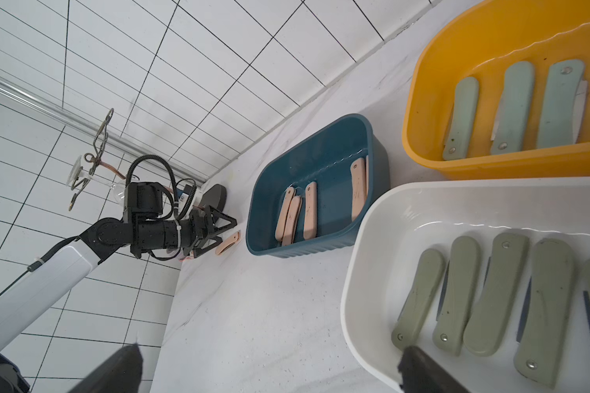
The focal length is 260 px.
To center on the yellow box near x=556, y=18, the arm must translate right.
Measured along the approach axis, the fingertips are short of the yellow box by 22.6 centimetres.
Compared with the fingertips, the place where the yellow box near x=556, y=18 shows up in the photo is higher.
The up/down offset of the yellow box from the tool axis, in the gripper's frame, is 12.7 centimetres up.
